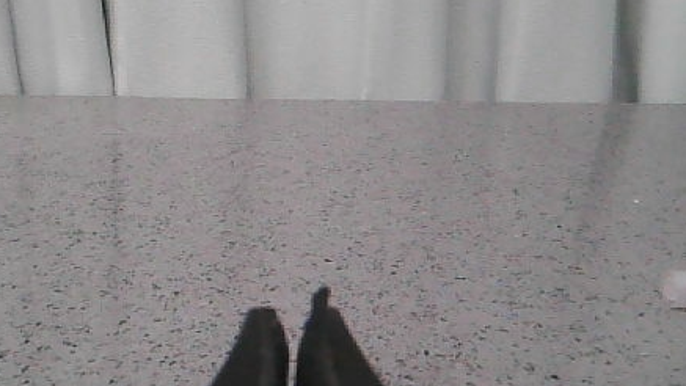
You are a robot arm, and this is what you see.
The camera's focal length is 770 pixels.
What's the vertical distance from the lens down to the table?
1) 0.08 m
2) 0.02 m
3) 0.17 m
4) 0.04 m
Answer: 3)
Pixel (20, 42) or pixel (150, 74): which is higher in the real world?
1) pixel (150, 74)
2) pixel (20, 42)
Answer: 2)
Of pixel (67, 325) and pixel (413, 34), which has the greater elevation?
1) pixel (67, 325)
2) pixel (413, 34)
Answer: 2)
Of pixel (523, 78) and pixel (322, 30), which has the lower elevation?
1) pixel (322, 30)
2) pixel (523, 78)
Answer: 2)
